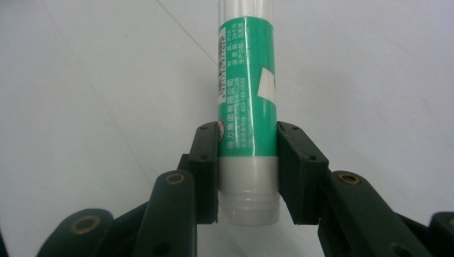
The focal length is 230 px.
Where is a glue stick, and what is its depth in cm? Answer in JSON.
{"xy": [246, 95], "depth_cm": 7.9}
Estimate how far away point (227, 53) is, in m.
0.083
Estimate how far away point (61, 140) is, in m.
0.183
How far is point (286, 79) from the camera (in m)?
0.172
